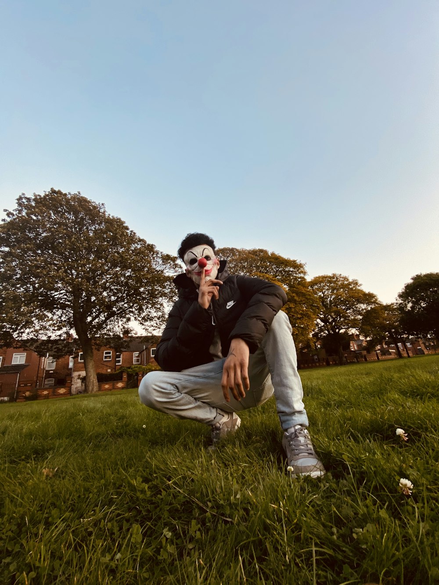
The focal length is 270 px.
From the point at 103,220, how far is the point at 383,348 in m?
83.1

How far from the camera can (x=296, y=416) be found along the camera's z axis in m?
2.22

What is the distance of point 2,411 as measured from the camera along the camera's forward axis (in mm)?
7180

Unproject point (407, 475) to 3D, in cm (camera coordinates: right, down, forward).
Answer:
(106, 103, 152)

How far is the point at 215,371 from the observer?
2.75 m

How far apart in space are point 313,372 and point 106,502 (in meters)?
16.5

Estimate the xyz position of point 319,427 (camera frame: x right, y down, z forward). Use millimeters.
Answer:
(912, 1226, 2443)

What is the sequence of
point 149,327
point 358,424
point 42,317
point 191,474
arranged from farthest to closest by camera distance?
1. point 149,327
2. point 42,317
3. point 358,424
4. point 191,474

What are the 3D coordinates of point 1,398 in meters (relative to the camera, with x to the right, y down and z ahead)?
(-30.61, 14.83, 37.66)

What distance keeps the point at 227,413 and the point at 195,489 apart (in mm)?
1286

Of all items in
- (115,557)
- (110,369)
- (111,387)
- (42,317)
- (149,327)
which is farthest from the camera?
(110,369)

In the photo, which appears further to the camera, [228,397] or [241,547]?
[228,397]

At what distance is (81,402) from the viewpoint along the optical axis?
348 inches

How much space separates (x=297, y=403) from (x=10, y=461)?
3058 mm

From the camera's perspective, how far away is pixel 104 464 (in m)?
2.28

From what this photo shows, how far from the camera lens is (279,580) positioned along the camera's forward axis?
1.06 m

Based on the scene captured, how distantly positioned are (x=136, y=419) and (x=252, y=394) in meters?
2.33

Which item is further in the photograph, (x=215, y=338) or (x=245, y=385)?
(x=215, y=338)

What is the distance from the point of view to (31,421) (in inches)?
182

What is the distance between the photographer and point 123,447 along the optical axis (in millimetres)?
2738

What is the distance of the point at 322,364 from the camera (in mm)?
48844

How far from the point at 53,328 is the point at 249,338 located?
914 inches

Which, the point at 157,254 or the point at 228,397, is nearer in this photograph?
the point at 228,397
